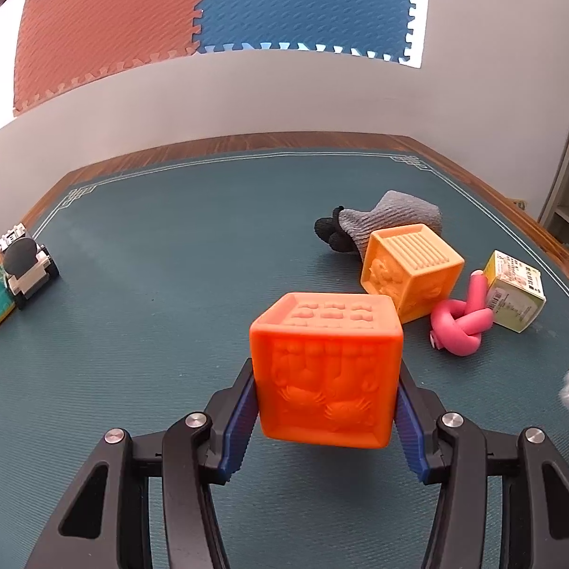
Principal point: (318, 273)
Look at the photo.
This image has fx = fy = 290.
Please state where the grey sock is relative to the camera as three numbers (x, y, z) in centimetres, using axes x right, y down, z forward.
(6.2, -6.7, 23.3)

